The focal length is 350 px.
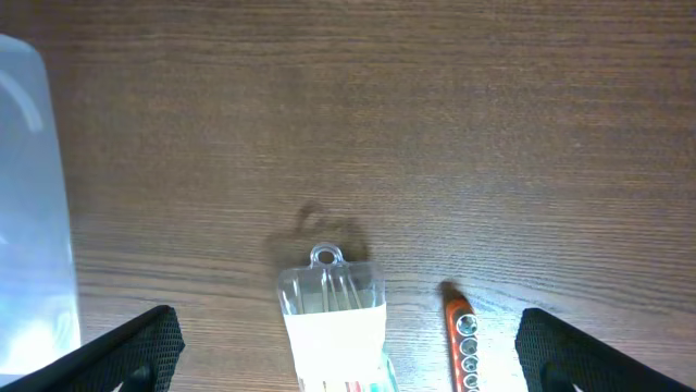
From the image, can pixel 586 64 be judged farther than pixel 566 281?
No

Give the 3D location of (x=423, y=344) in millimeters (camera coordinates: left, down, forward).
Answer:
(-59, 111, 262)

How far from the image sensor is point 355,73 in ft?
0.764

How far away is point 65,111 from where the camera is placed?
243 millimetres

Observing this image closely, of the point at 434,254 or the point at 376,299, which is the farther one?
the point at 434,254

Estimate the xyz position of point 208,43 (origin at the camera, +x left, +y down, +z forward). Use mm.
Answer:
(91, -100, 233)

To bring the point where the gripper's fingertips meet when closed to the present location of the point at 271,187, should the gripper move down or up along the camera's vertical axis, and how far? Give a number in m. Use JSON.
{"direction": "up", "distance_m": 0.040}

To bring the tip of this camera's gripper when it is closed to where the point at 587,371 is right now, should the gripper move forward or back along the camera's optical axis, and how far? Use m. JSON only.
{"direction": "back", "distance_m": 0.027}

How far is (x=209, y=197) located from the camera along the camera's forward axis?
0.249 meters

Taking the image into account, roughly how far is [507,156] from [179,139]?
0.736 ft

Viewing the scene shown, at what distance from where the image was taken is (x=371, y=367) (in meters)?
0.230

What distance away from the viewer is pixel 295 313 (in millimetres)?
226

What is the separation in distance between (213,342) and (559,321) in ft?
0.828

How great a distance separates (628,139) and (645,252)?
0.081 meters

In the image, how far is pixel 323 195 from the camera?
0.808ft

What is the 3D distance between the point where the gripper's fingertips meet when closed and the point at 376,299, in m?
0.133

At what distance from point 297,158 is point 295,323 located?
0.109 meters

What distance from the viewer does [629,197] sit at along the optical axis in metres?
0.240

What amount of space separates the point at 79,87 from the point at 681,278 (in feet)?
1.445

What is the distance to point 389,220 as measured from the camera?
247 millimetres

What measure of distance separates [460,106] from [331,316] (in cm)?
16.0

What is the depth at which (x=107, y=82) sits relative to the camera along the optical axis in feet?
0.783

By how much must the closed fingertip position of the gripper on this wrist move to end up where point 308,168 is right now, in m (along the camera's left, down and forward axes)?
(0.025, -0.053, 0.149)

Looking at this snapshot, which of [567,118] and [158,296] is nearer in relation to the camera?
[567,118]

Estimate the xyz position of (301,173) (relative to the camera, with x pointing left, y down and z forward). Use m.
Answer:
(0.030, -0.015, 0.244)
